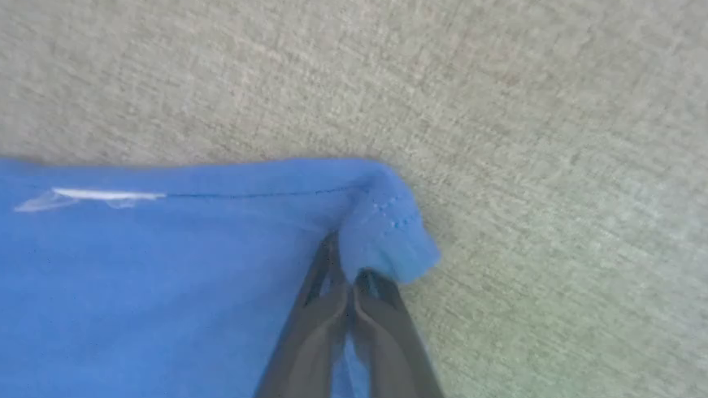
The spot at (149, 392) sits 4 in from the camera.
The straight-line distance between the spot at (349, 136) and the spot at (286, 244) is 1 in.
Seen from the camera, the spot at (235, 248) lies at a depth of 4 in.
The z-distance from the camera to the spot at (433, 349) is 4 in.
The z-distance from the camera to the spot at (371, 148) is 3 in.
The actual distance between the spot at (149, 392) and the spot at (235, 248) is close to 2 in.
The camera is separated from the spot at (410, 179) by 3 in.
